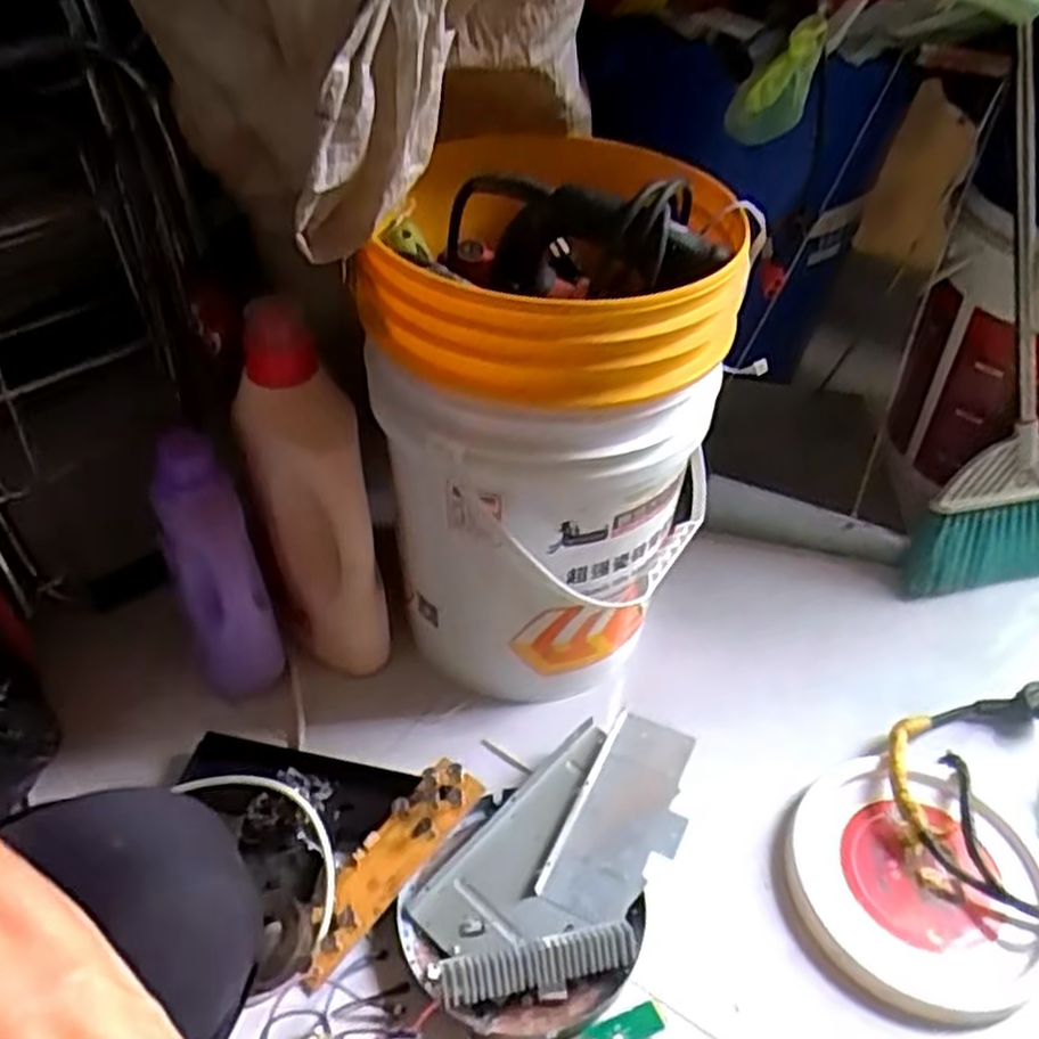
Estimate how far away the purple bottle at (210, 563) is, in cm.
84.4
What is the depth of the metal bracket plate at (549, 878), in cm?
79.0
